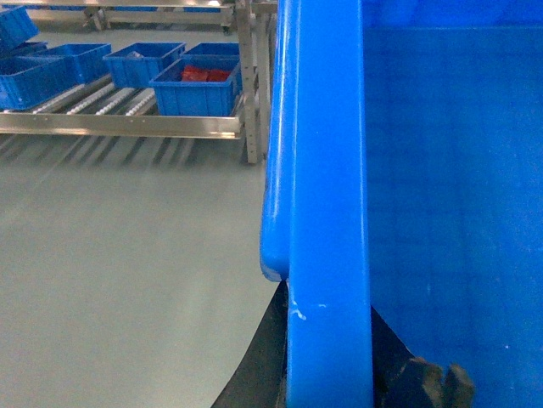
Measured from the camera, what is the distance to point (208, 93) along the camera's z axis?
4.785 feet

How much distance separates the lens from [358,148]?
0.228 feet

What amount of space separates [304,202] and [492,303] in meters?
0.202

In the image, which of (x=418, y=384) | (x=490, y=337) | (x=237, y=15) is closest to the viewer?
(x=418, y=384)

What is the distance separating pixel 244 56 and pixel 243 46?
0.043m

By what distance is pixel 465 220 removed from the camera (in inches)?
8.87

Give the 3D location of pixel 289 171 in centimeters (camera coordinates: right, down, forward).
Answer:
(0.2, -0.8, 7.0)

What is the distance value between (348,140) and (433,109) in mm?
210

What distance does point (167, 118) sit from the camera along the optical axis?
4.957 feet

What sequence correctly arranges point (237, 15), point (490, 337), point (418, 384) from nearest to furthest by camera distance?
point (418, 384) < point (490, 337) < point (237, 15)

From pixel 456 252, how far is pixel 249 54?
1414mm

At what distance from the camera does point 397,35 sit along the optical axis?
0.853 ft

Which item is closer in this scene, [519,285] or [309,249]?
[309,249]

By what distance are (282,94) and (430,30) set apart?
0.802ft

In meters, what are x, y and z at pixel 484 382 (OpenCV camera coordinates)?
(0.121, 0.101, 0.200)

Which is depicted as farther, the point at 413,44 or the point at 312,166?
the point at 413,44

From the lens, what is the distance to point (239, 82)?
1.638 metres

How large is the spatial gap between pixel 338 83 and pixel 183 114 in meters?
1.565

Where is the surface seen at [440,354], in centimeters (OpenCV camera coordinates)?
(9.7, 8.6, 20.4)

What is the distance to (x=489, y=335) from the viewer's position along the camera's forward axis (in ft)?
0.681

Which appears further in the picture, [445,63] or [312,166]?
[445,63]

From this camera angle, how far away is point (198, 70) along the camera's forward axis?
5.861 ft

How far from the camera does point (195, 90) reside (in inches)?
57.20
